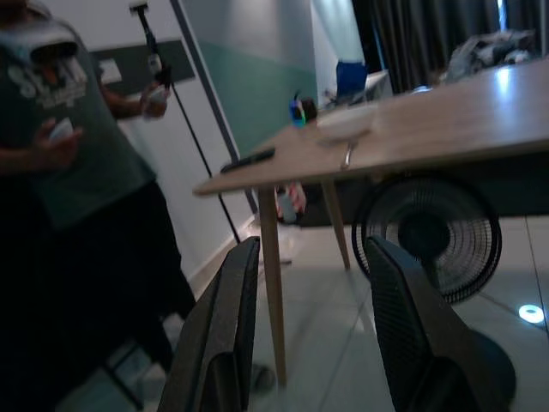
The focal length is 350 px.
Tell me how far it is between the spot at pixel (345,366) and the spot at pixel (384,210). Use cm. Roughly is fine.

54 cm

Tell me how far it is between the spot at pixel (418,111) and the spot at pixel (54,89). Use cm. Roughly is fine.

91 cm

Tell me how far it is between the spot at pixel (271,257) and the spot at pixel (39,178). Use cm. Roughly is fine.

65 cm

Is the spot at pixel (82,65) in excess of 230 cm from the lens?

no

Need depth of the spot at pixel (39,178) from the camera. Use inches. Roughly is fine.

36 in

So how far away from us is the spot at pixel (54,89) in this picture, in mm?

898 mm

